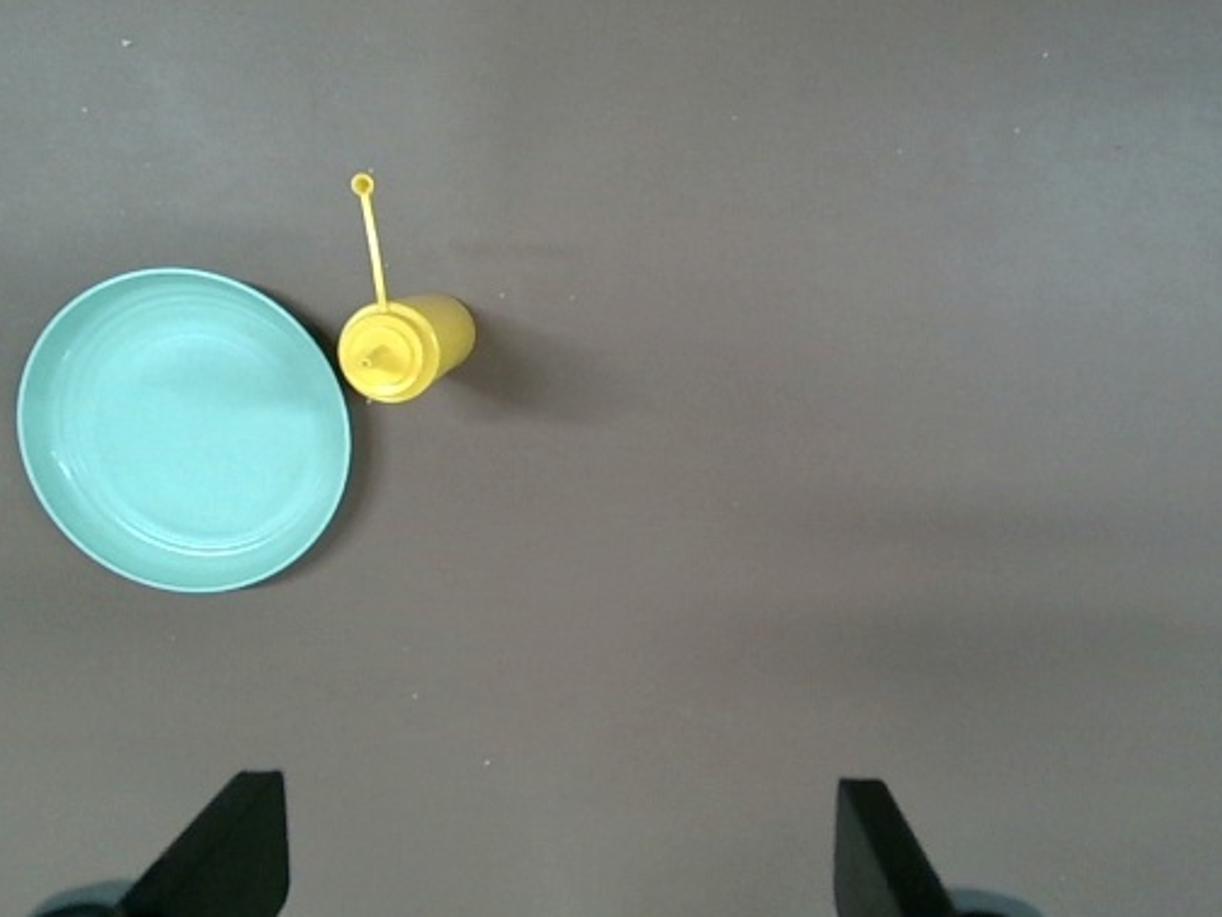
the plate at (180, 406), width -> Approximately 196 mm.
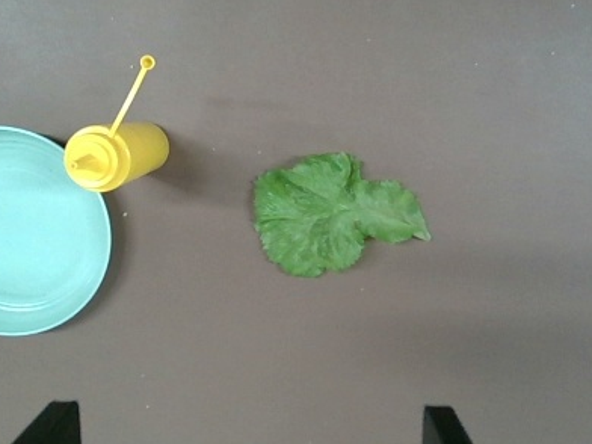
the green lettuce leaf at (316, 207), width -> Approximately 143 mm.
